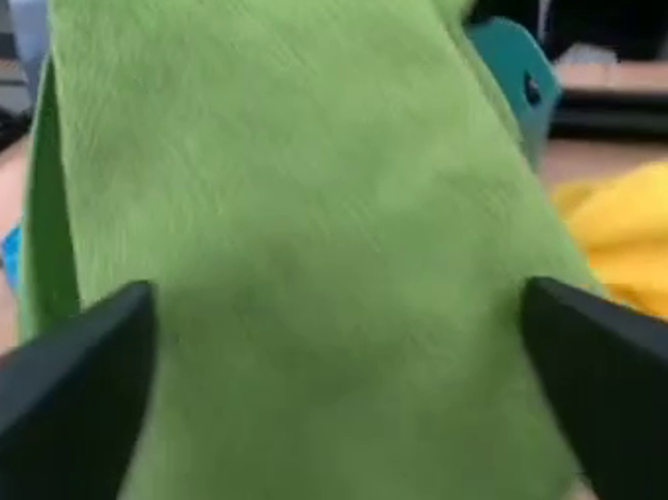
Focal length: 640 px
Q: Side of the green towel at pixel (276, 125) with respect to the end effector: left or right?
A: left
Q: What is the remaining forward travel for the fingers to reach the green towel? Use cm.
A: 1.4
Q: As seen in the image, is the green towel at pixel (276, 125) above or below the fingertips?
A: above
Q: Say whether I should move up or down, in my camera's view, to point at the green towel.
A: up
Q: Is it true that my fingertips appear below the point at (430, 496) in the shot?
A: no
